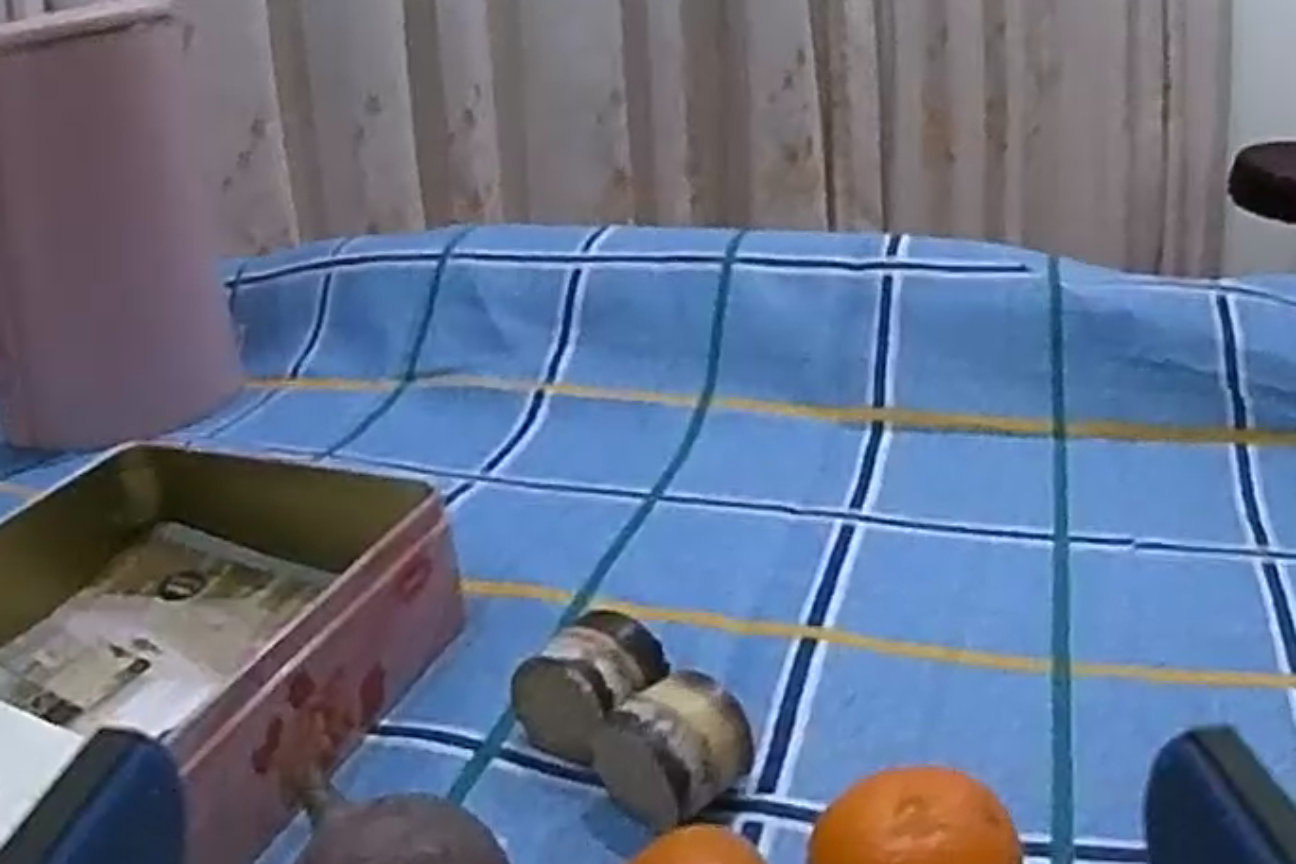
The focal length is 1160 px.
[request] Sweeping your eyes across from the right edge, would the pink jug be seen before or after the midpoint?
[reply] after
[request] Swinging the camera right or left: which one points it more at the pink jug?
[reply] left
